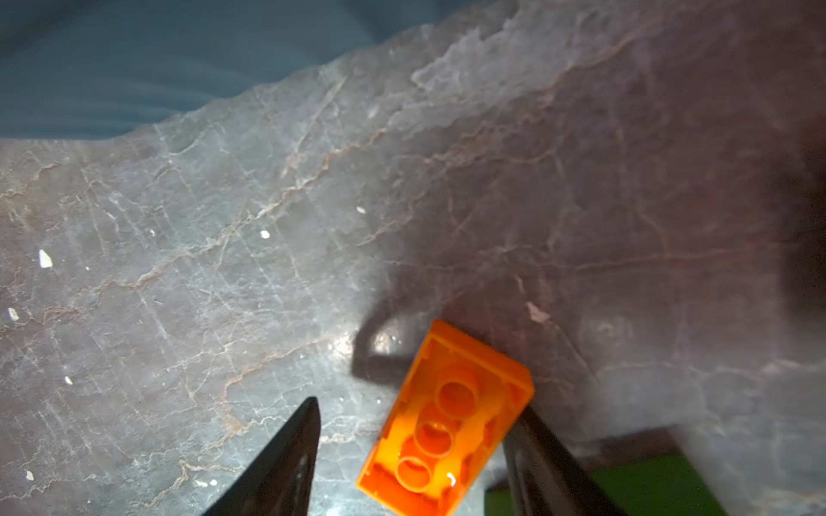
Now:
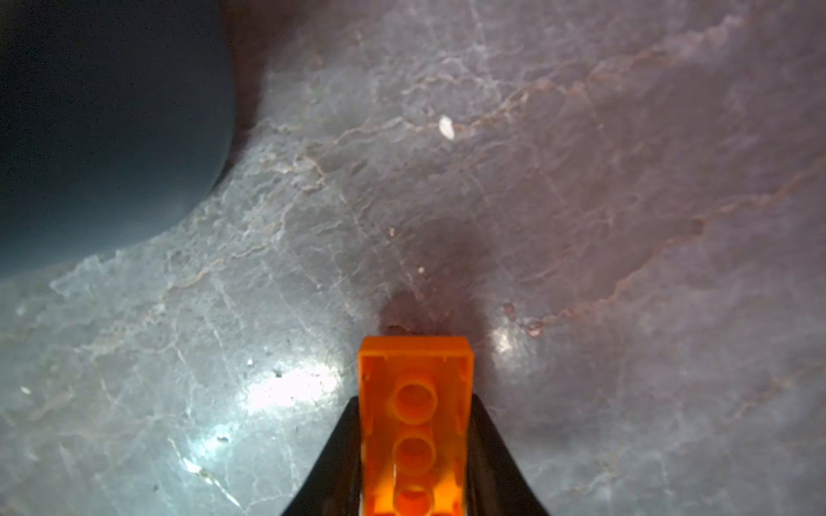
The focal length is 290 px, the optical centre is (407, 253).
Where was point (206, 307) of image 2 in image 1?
[618, 92]
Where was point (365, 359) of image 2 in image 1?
moved
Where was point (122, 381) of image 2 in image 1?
[475, 200]
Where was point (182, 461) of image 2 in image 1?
[528, 305]
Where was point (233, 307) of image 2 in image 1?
[662, 89]
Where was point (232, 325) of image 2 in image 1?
[652, 118]
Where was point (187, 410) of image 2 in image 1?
[552, 240]
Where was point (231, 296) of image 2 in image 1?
[664, 72]
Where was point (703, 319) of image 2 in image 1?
out of view
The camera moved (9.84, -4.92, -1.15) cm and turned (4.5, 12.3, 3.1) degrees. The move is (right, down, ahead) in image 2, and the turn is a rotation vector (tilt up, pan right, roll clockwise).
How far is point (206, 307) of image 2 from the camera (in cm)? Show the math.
Match in image 1: (618, 92)
Lens distortion: small, but non-square pixels can throw off triangulation
Depth by eye ≈ 9.4 cm
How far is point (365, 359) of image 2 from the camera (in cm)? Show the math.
Match in image 1: it moved, so can't triangulate
Depth by eye ≈ 7.9 cm
